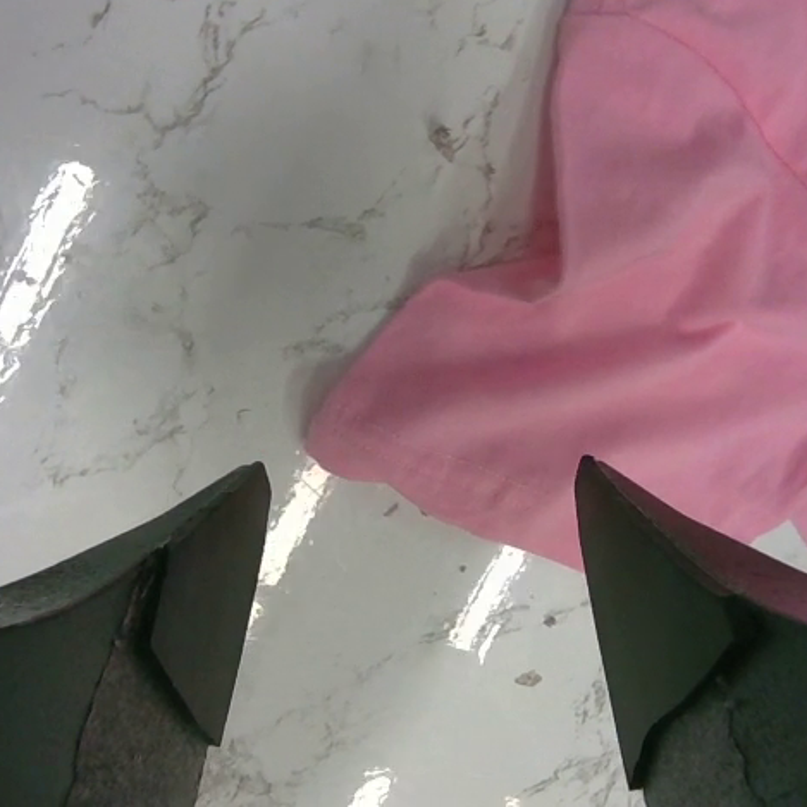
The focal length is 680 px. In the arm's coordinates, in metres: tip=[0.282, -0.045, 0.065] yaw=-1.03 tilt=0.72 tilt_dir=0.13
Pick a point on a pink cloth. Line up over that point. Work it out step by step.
Pink cloth: at (739, 329)
Where the gripper would land: (365, 426)
Gap right in the image ≈ 0.129 m
Gap up in the image ≈ 0.023 m
Image right, in the arm's axes = (cos(yaw), sin(yaw)) = (cos(-1.03), sin(-1.03)) = (0.515, -0.857)
Image up, in the arm's axes = (-sin(yaw), cos(yaw)) = (0.857, 0.515)
Move = gap right × image right + gap up × image up = 0.129 × (0.515, -0.857) + 0.023 × (0.857, 0.515) = (0.086, -0.099) m
Goal = tip + move = (0.282, -0.045) + (0.086, -0.099) = (0.368, -0.144) m
Length of the move = √(0.086² + (-0.099)²) = 0.131 m
Lined up before moving (within 0.02 m)? 0.131 ≥ 0.02, so no
